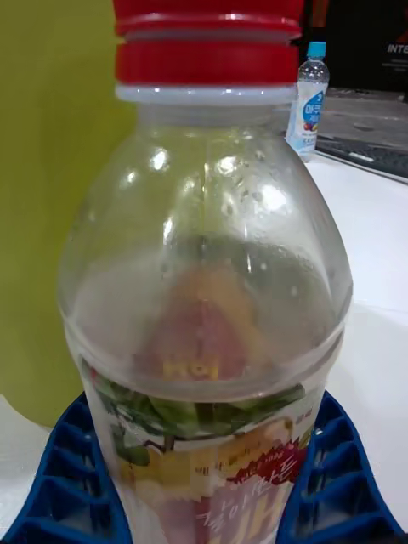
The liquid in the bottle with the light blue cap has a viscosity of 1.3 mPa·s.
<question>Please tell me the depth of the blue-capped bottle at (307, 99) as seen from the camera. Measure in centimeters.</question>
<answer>59.9 centimetres</answer>
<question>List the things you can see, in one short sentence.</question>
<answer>I can see a red-capped plastic bottle between blue gripper fingers, a smaller-looking bottle with a blue cap, a yellow-green object and a white surface.</answer>
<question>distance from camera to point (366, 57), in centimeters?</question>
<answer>447.2 centimetres</answer>
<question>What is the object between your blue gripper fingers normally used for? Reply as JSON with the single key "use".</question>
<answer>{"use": "holding a drink"}</answer>
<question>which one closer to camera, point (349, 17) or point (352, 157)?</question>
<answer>point (352, 157)</answer>
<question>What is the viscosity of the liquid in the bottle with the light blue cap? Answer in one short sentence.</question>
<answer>Its viscosity is 1.3 mPa·s.</answer>
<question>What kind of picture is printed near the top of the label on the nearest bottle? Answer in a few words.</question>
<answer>Green leaves</answer>
